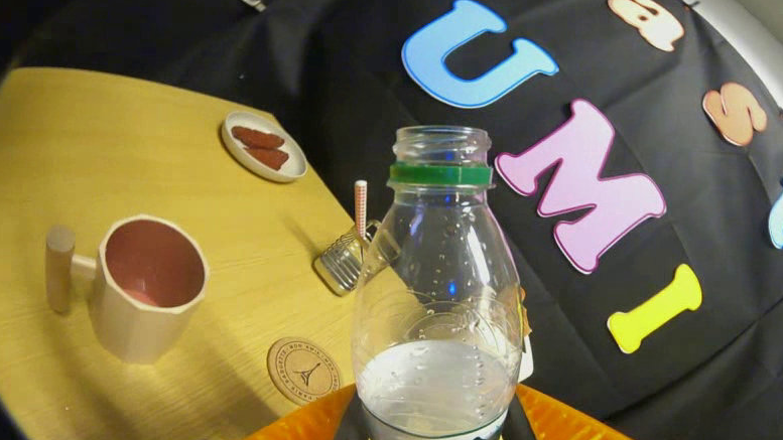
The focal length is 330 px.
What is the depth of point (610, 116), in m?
0.602
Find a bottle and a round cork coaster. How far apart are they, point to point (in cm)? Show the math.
Bottle: at (436, 294), depth ≈ 9.3 cm
Round cork coaster: at (302, 368), depth ≈ 26.9 cm
Difference in the image plane ≈ 16.5 cm
Depth difference = 26.9 - 9.3 = 17.6 cm
Straight-line distance = √(difference in the image plane² + depth difference²) = √(16.5² + 17.6²) = 24.1 cm
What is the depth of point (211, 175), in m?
0.407
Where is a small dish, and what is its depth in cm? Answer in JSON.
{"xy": [240, 118], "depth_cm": 55.3}
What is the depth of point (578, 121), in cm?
61.3
